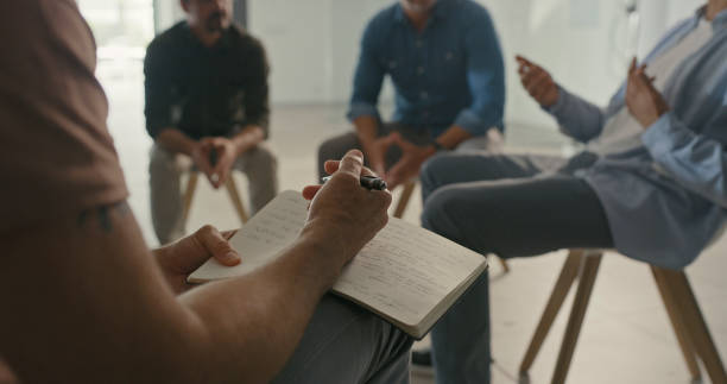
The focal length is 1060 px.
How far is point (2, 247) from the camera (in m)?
0.88
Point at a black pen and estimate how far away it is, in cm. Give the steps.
Position in the image: (367, 182)
Endpoints: (323, 177), (385, 184)
Apparent size = sqrt((385 - 323)**2 + (184 - 177)**2) = 62 px
Real size ~ 6.6 cm
Distance from the camera = focal length * real size / apparent size = 1060 * 6.6 / 62 = 112.8 cm
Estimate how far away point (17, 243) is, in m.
0.88
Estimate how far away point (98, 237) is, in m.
0.90
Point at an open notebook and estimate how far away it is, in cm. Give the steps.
Position in the image: (374, 274)
Endpoints: (232, 238), (467, 285)
Apparent size = sqrt((467 - 232)**2 + (285 - 238)**2) = 240 px
Real size ~ 26.4 cm
Distance from the camera = focal length * real size / apparent size = 1060 * 26.4 / 240 = 116.6 cm
